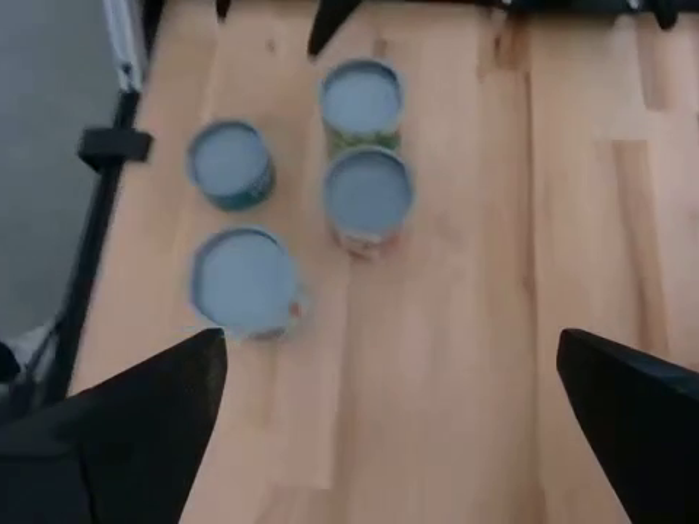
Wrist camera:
For the silvery-topped can seen at (363, 86), the width is 6 centimeters.
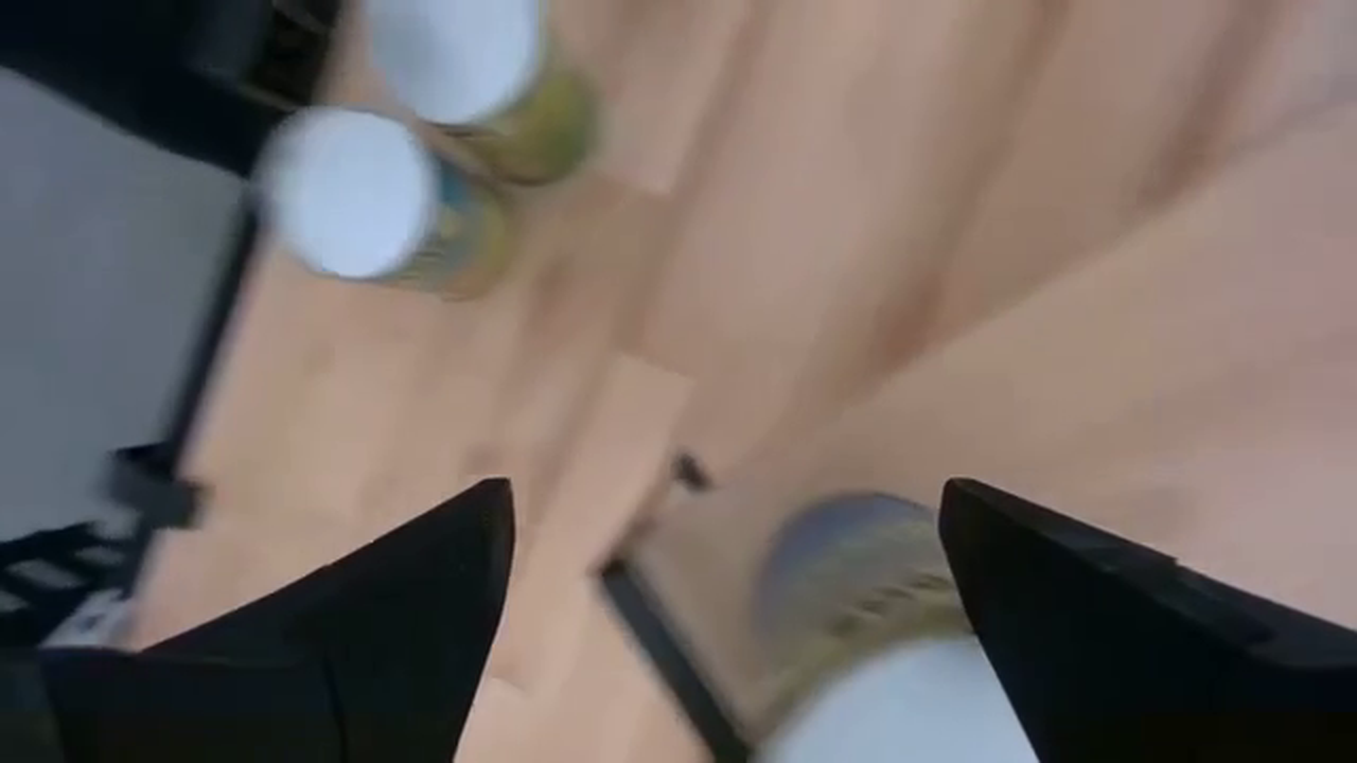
For the can seen at (384, 215), the width is 6 centimeters.
